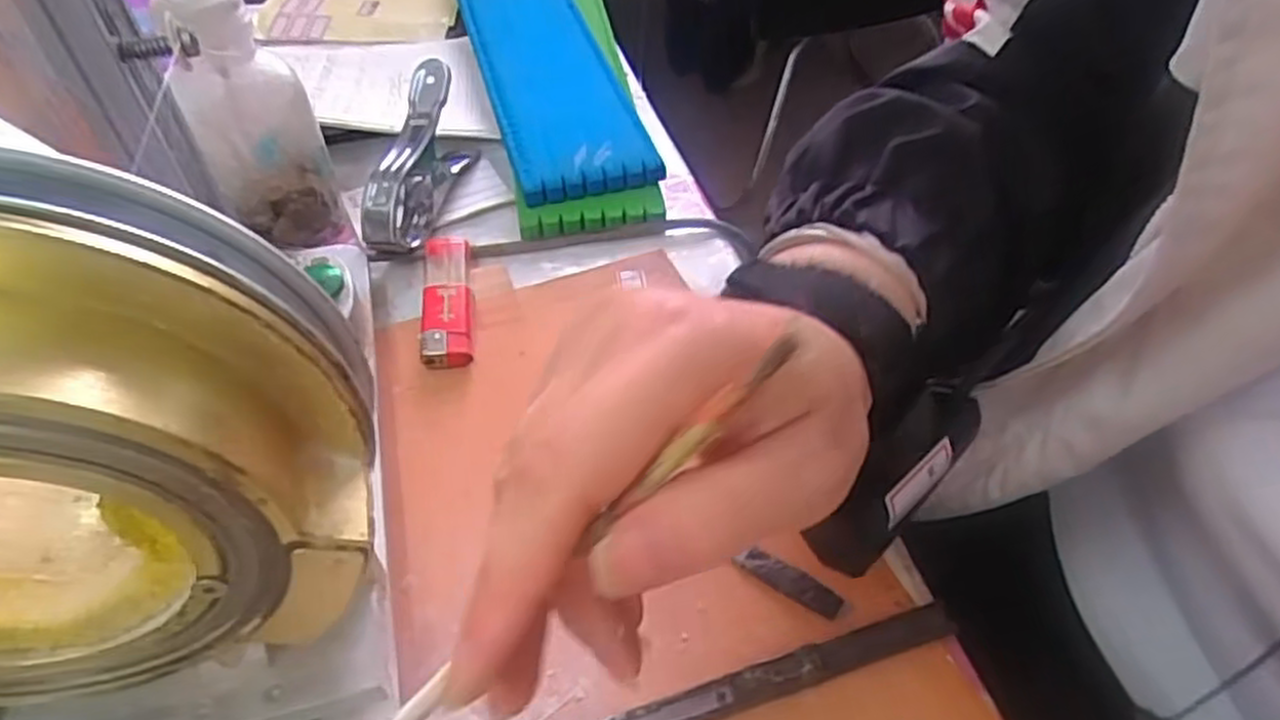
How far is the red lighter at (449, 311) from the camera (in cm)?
38.2
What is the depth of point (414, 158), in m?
0.400
